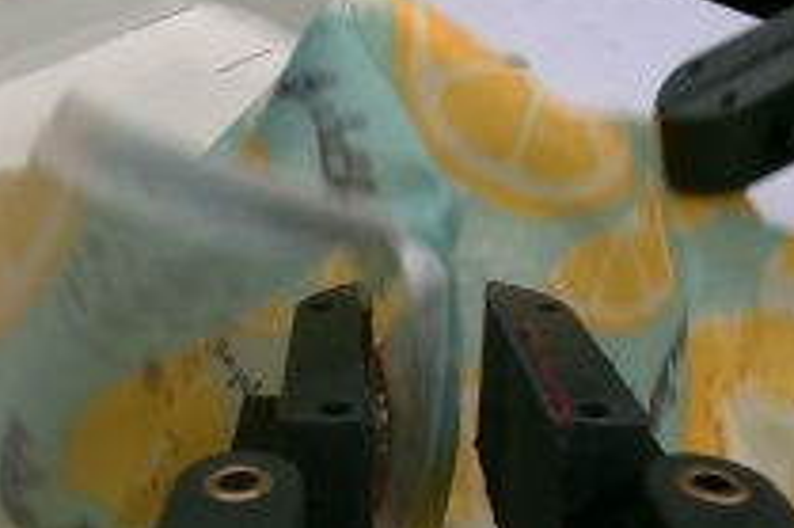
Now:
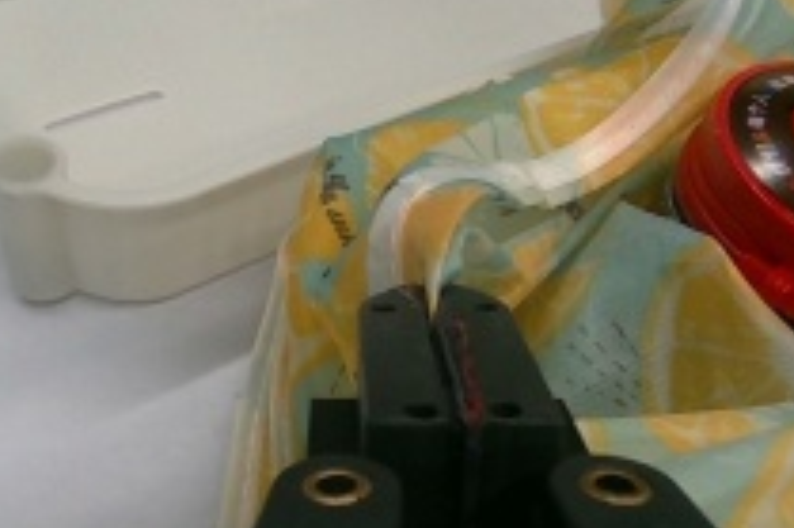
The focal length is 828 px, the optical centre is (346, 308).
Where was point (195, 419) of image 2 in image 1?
out of view
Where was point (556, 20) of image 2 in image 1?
hidden
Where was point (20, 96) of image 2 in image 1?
out of view
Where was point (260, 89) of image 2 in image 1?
out of view
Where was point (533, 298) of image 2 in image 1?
out of view
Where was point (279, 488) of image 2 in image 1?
on the gripper
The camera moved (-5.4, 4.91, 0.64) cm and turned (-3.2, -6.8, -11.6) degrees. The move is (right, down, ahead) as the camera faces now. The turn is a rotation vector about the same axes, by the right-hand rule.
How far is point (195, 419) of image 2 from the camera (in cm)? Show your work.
Same point in image 1: out of view, so can't triangulate
Estimated depth ≈ 17.9 cm
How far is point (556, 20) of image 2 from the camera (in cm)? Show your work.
Same point in image 1: hidden, so can't triangulate
Estimated depth ≈ 30.7 cm
